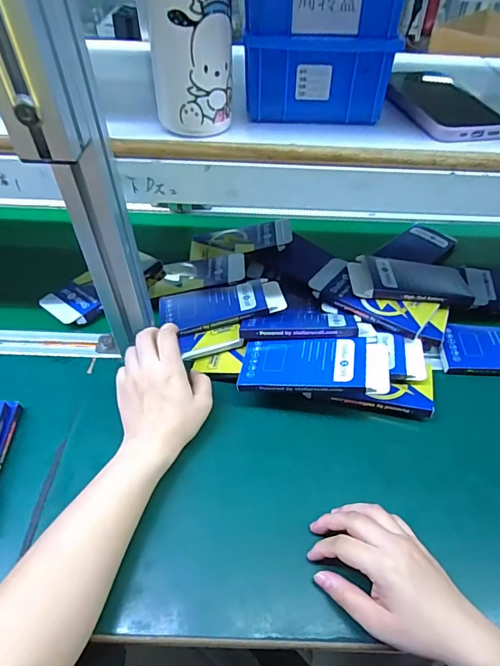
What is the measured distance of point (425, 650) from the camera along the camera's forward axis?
0.267 metres

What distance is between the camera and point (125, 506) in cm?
34.6

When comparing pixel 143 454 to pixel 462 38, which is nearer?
pixel 143 454

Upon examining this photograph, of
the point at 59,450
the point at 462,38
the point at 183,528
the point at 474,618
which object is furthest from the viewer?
the point at 462,38

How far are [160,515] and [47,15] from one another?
0.374 m

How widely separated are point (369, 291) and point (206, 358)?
0.727ft

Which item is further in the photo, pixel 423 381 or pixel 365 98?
pixel 423 381

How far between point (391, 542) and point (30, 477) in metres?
0.349

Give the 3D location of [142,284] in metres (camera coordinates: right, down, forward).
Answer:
(-0.118, -0.049, 0.475)

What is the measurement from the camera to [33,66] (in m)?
0.284

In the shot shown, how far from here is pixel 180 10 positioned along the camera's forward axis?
13.27 inches

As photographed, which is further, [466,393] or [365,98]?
[466,393]

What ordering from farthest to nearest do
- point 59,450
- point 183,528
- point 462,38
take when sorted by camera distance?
point 462,38 → point 59,450 → point 183,528

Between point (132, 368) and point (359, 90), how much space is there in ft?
1.095

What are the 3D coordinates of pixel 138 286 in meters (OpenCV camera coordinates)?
(-0.119, -0.045, 0.462)

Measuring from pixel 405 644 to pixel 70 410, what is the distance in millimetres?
395

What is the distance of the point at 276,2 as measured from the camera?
36.4 centimetres

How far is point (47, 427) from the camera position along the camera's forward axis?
0.449 metres

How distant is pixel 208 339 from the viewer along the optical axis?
49.8cm

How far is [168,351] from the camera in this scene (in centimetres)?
43.3

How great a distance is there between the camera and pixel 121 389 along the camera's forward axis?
43.6 centimetres

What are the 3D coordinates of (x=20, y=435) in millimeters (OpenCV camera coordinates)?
(-244, 113, 442)

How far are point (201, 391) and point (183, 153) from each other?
22.3 cm
